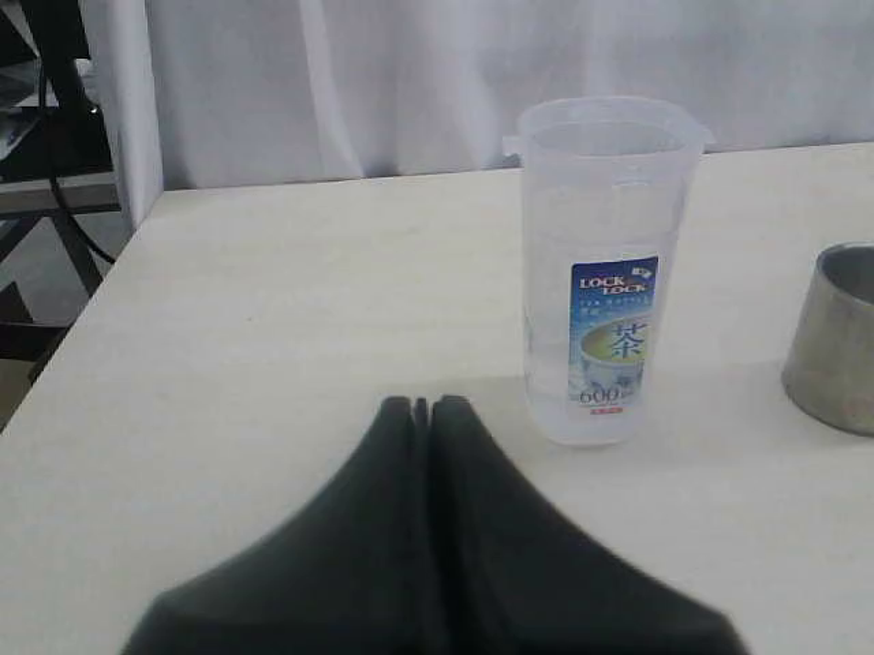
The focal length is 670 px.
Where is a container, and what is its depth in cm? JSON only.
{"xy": [601, 266], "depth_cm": 29.7}
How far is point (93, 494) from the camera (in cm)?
35.5
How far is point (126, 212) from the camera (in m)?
0.638
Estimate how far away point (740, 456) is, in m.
0.351
